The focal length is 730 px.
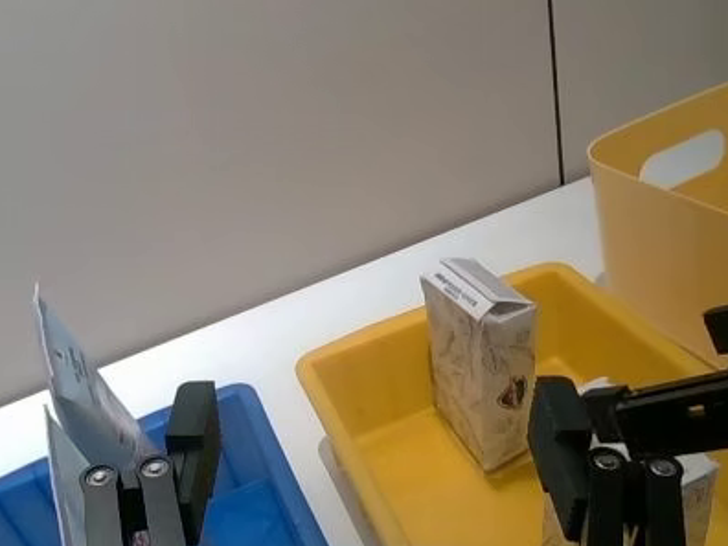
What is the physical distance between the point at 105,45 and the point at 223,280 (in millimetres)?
202

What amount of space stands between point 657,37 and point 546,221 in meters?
0.21

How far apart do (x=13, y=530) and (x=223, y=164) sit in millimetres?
301

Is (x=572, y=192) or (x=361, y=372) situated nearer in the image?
(x=361, y=372)

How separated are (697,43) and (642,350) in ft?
1.60

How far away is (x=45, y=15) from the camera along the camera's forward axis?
464 millimetres

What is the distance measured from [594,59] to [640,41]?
52 millimetres

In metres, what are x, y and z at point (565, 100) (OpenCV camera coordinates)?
(0.189, -0.161, 0.693)

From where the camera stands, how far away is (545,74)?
2.209ft

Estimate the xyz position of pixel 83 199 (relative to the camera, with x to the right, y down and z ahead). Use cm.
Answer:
(-20.2, -5.2, 52.0)

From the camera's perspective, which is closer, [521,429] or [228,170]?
[521,429]

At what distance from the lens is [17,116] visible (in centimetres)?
47.9

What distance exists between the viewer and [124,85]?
19.84 inches

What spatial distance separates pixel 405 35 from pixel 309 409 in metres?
0.31

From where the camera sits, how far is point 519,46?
0.65 meters

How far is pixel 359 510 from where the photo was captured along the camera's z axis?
41.1 cm

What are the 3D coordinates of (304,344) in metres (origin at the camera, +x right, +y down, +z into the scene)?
(-0.047, 0.057, 0.569)

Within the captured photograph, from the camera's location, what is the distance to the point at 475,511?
1.215 feet

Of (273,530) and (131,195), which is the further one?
(131,195)

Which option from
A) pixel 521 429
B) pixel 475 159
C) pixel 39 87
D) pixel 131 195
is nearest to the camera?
pixel 521 429

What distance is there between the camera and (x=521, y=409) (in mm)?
370

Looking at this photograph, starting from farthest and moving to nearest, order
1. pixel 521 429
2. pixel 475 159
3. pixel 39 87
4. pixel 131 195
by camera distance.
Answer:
pixel 475 159 > pixel 131 195 > pixel 39 87 > pixel 521 429

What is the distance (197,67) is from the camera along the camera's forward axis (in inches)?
20.62
